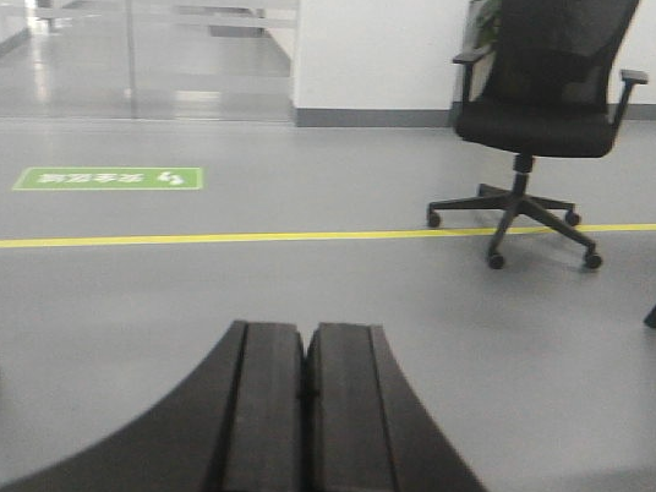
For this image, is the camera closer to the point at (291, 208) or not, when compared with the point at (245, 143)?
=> yes
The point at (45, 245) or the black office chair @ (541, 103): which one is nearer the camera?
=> the point at (45, 245)
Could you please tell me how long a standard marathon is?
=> A standard marathon is about 42.2 kilometres long, or roughly 26.2 miles.
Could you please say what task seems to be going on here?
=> No clear task is under way, as the gripper isn't holding anything and is simply facing an open stretch of floor.
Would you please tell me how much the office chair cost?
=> I'm sorry, but I can't tell the chair's price from a photo.
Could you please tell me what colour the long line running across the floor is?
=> The long line across the floor is yellow.
